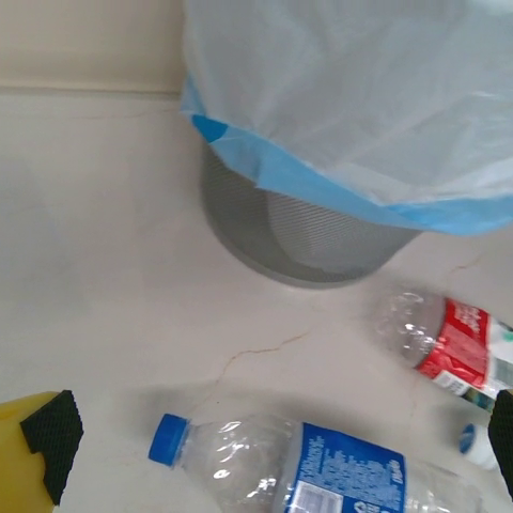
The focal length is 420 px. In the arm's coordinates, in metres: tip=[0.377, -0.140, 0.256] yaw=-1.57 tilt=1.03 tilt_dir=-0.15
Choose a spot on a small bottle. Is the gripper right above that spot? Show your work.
Small bottle: at (259, 464)
Going straight down, the gripper lands at: (203, 482)
Offset right in the picture ≈ 0.034 m
Offset up in the picture ≈ 0.011 m
Picture right, in the arm's axes = (cos(yaw), sin(yaw)) = (cos(-1.57), sin(-1.57)) = (0.001, -1.000)
Picture up, in the arm's axes = (-sin(yaw), cos(yaw)) = (1.000, 0.001)
Move = offset right × picture right + offset up × picture up = 0.034 × (0.001, -1.000) + 0.011 × (1.000, 0.001) = (0.011, -0.034) m
Target = tip + move = (0.377, -0.140) + (0.011, -0.034) = (0.388, -0.174) m
Length of the move = √(0.011² + (-0.034)²) = 0.036 m
Lined up (within 0.02 m)? 0.036 ≥ 0.02, so no
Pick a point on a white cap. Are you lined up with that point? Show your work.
White cap: at (475, 444)
Going straight down, the gripper lands at: (203, 482)
Offset right in the picture ≈ 0.201 m
Offset up in the picture ≈ 0.027 m
Picture right, in the arm's axes = (cos(yaw), sin(yaw)) = (cos(-1.57), sin(-1.57)) = (0.001, -1.000)
Picture up, in the arm's axes = (-sin(yaw), cos(yaw)) = (1.000, 0.001)
Move = offset right × picture right + offset up × picture up = 0.201 × (0.001, -1.000) + 0.027 × (1.000, 0.001) = (0.027, -0.201) m
Target = tip + move = (0.377, -0.140) + (0.027, -0.201) = (0.404, -0.341) m
Length of the move = √(0.027² + (-0.201)²) = 0.203 m
Lined up (within 0.02 m)? 0.203 ≥ 0.02, so no
